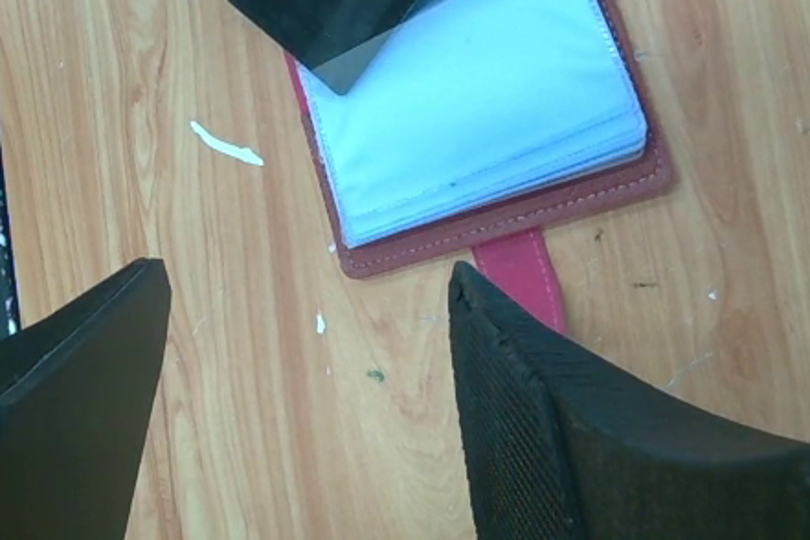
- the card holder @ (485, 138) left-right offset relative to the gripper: 2.0 inches to the right
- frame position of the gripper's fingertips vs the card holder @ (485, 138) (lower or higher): lower
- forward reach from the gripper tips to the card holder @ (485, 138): 3.0 inches
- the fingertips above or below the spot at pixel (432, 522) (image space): above
